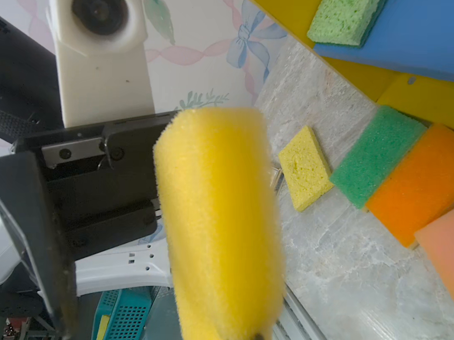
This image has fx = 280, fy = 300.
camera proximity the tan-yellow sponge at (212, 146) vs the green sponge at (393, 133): the tan-yellow sponge
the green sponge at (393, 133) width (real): 6 centimeters
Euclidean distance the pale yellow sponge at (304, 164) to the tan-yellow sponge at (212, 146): 39 centimeters
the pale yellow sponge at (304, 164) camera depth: 46 centimeters
